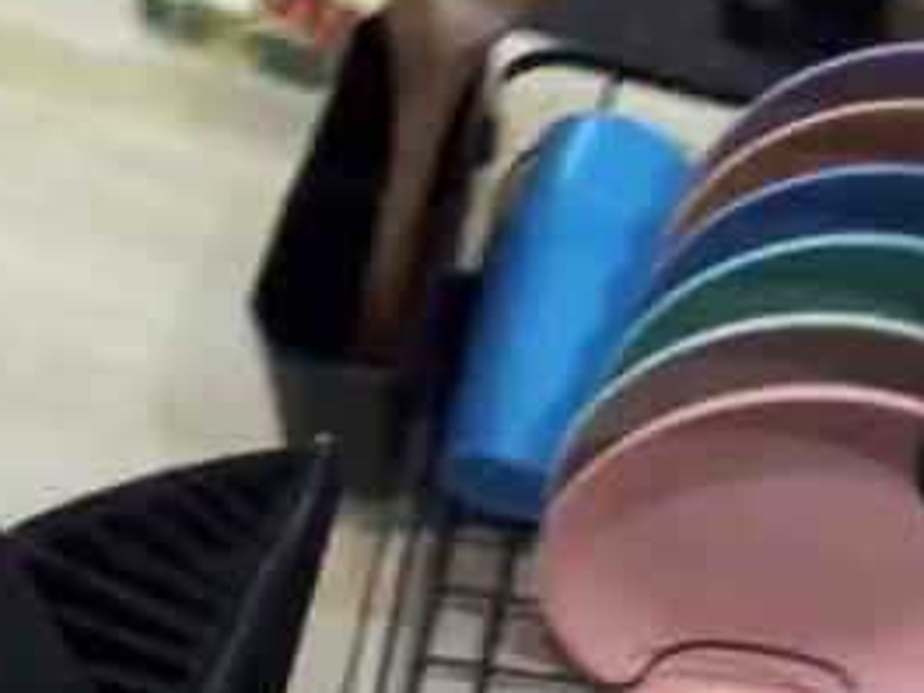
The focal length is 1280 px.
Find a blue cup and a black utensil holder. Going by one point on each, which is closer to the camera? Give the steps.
Blue cup: at (575, 243), depth ≈ 47.9 cm
Black utensil holder: at (358, 400), depth ≈ 40.1 cm
Compare the depths: 40.1 < 47.9
Answer: black utensil holder
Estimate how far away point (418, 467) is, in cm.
50.8
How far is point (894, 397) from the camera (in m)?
0.370
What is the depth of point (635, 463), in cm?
41.0
